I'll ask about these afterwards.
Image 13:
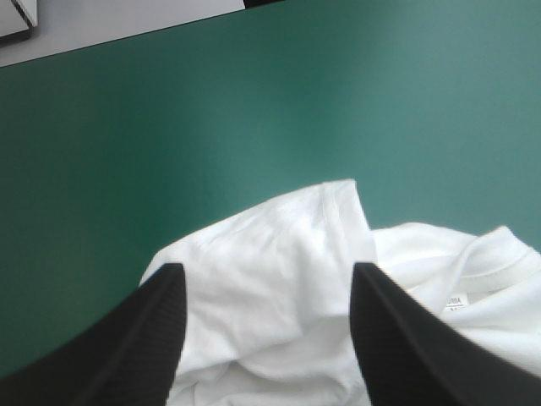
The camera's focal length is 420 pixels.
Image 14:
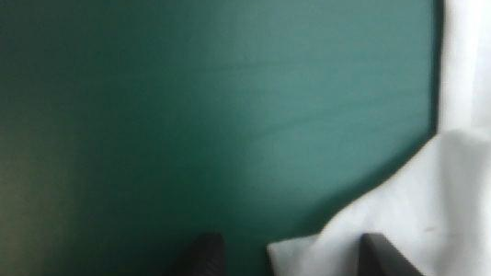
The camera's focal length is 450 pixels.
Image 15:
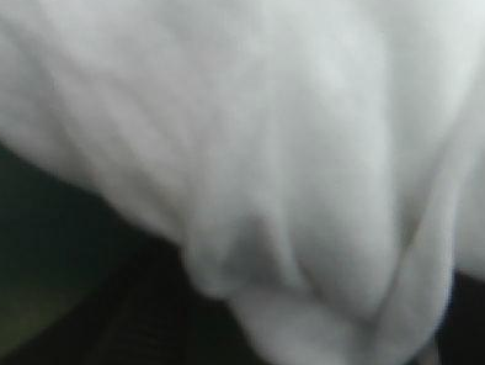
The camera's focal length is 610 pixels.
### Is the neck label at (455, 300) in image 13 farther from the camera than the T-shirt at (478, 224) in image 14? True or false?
True

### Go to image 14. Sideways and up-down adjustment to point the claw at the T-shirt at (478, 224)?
53 millimetres to the right, then 3 millimetres up

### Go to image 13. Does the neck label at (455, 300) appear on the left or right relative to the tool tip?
Right

